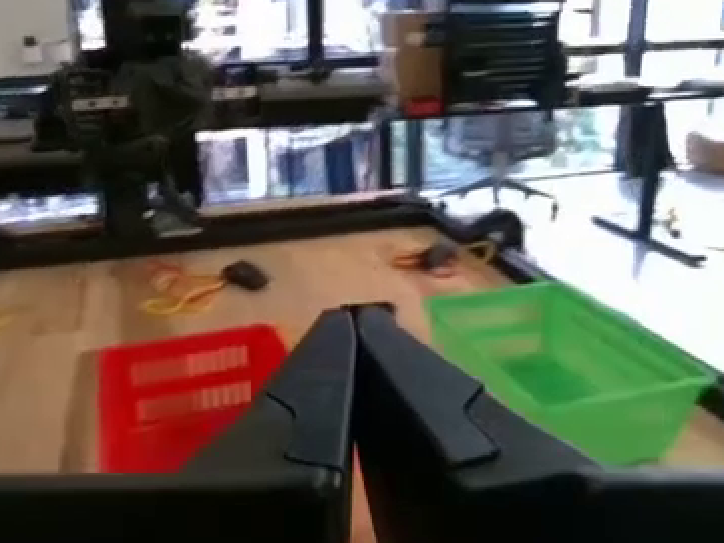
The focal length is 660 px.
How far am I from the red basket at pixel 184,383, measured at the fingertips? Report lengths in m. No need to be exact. About 0.33 metres.
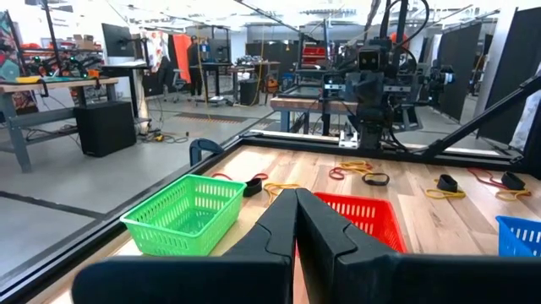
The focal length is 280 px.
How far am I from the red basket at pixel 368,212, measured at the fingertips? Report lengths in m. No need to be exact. About 0.32 metres.
